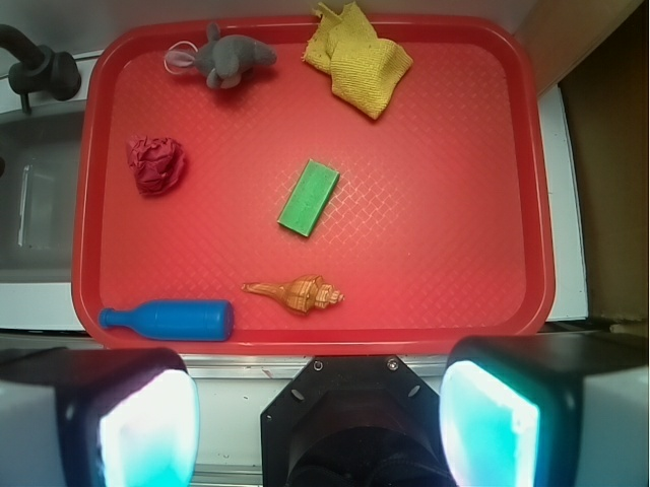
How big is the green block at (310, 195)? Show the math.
True size ≈ 6.0 cm
Opposite edges: (293, 229), (325, 166)
Size in pixels = √((325 − 293)² + (229 − 166)²) = 71 px
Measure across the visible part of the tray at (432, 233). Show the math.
True size ≈ 41.4 cm
Opposite edges: (78, 188), (544, 182)
Size in pixels = √((544 − 78)² + (188 − 182)²) = 466 px
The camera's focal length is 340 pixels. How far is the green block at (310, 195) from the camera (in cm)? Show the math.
Depth = focal length × true size / size in pixels = 340 × 6.0 / 71 = 28.7 cm
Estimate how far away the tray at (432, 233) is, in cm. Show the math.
Depth = focal length × true size / size in pixels = 340 × 41.4 / 466 = 30.2 cm
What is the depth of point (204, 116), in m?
0.309
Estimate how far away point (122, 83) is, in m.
0.316
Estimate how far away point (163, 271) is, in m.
0.295
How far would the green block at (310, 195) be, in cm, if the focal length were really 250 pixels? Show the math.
Depth = focal length × true size / size in pixels = 250 × 6.0 / 71 = 21.1 cm
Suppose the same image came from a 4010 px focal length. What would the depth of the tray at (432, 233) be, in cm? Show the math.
Depth = focal length × true size / size in pixels = 4010 × 41.4 / 466 = 356.3 cm
